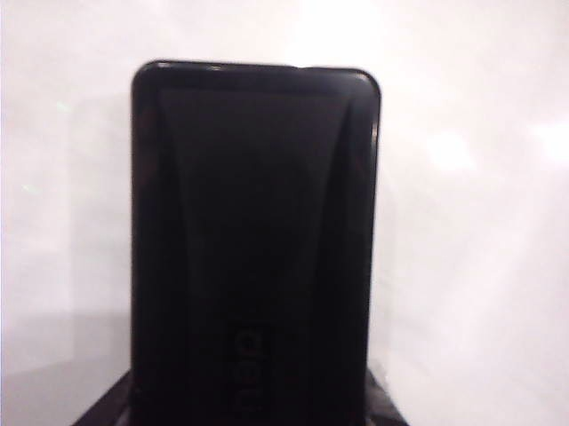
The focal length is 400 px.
- point (x=160, y=177)/the glossy whiteboard located at (x=471, y=223) closer to camera: Point (x=160, y=177).
- dist point (x=365, y=180) to the black eraser located at (x=253, y=239): 27 mm.
- distance from point (x=173, y=377) to the glossy whiteboard located at (x=471, y=223): 89 mm.
- farther one between point (x=314, y=27) and the black eraser located at (x=253, y=239): Point (x=314, y=27).
- point (x=365, y=180) camera distance: 84 mm.
- distance from point (x=297, y=234) to point (x=314, y=27): 59 mm.
